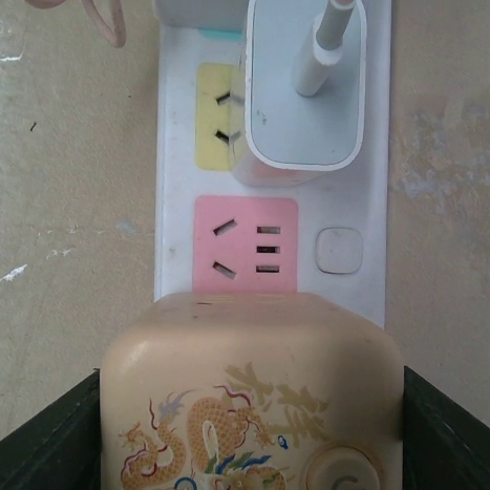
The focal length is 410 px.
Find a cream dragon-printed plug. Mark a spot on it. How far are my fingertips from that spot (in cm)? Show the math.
Where the fingertips would meet: at (253, 392), depth ≈ 9.6 cm
Cream dragon-printed plug: at (242, 398), depth ≈ 7.2 cm
Forward = object depth - fingertip depth = 7.2 - 9.6 = -2.4 cm
Right of the fingertips ≈ -0.2 cm
Down from the fingertips ≈ -0.7 cm
Distance = √(forward² + right² + down²) = √((-2.4)² + (-0.2)² + (-0.7)²) = 2.5 cm
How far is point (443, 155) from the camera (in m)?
0.198
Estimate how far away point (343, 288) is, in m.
0.177
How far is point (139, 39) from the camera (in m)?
0.167
